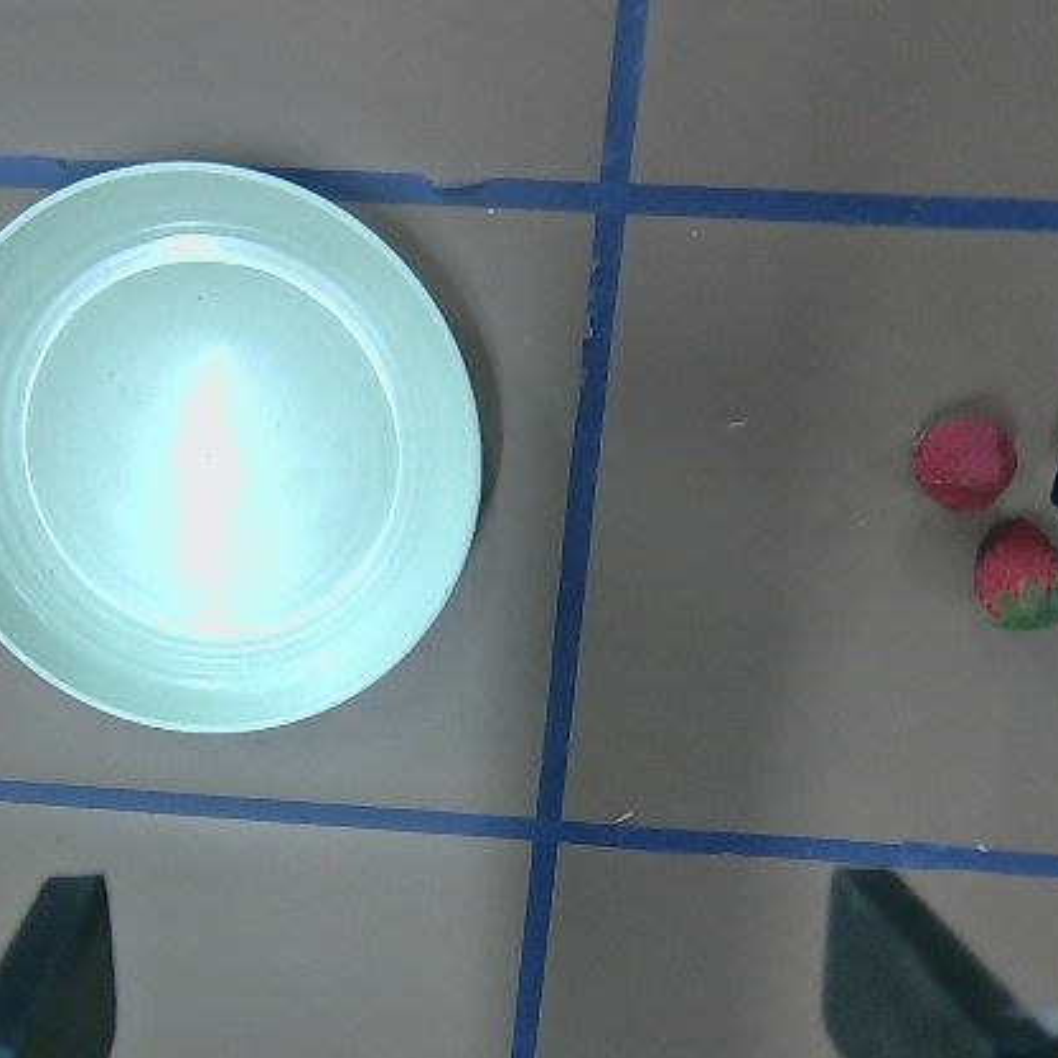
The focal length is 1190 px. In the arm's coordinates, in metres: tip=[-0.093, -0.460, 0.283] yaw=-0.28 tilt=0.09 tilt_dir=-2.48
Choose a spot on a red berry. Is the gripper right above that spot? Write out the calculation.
Red berry: at (962, 456)
Going straight down, the gripper lands at: (473, 506)
Gap right in the image ~ 0.162 m
Gap up in the image ~ 0.017 m
Image right, in the arm's axes = (cos(yaw), sin(yaw)) = (cos(-0.28), sin(-0.28)) = (0.961, -0.276)
Image up, in the arm's axes = (-sin(yaw), cos(yaw)) = (0.276, 0.961)
Move = gap right * image right + gap up * image up = 0.162 * (0.961, -0.276) + 0.017 * (0.276, 0.961) = (0.160, -0.028) m
New position = tip + move = (-0.093, -0.460) + (0.160, -0.028) = (0.067, -0.488) m
Distance to move = sqrt(0.160**2 + (-0.028)**2) = 0.162 m
Lined up (within 0.02 m)? 0.162 >= 0.02, so no
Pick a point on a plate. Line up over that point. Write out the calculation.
Plate: at (199, 431)
Going straight down, the gripper lands at: (473, 506)
Gap right in the image ~ -0.098 m
Gap up in the image ~ 0.024 m
Image right, in the arm's axes = (cos(yaw), sin(yaw)) = (cos(-0.28), sin(-0.28)) = (0.961, -0.276)
Image up, in the arm's axes = (-sin(yaw), cos(yaw)) = (0.276, 0.961)
Move = gap right * image right + gap up * image up = -0.098 * (0.961, -0.276) + 0.024 * (0.276, 0.961) = (-0.088, 0.050) m
New position = tip + move = (-0.093, -0.460) + (-0.088, 0.050) = (-0.181, -0.410) m
Distance to move = sqrt((-0.088)**2 + 0.050**2) = 0.101 m
Lined up already (within 0.02 m)? 0.101 >= 0.02, so no
